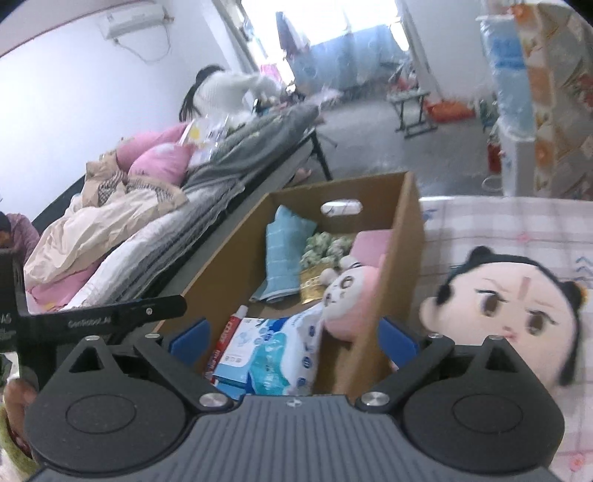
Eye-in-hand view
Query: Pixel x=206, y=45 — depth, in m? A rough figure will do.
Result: 2.34 metres
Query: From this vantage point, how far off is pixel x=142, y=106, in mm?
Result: 2276 millimetres
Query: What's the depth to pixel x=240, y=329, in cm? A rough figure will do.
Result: 40 centimetres
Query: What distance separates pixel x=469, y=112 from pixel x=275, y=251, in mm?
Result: 2094 millimetres
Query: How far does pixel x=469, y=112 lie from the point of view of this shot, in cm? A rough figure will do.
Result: 162 centimetres
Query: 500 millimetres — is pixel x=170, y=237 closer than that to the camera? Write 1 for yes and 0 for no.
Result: 0
